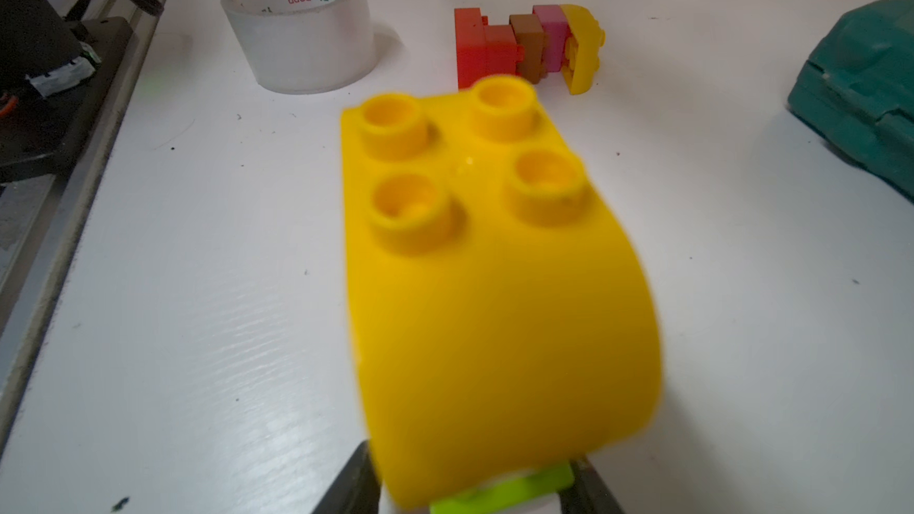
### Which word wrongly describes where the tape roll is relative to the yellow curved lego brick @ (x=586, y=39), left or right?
right

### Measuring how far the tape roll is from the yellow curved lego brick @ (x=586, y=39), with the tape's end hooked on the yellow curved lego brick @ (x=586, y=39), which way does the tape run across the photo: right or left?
left

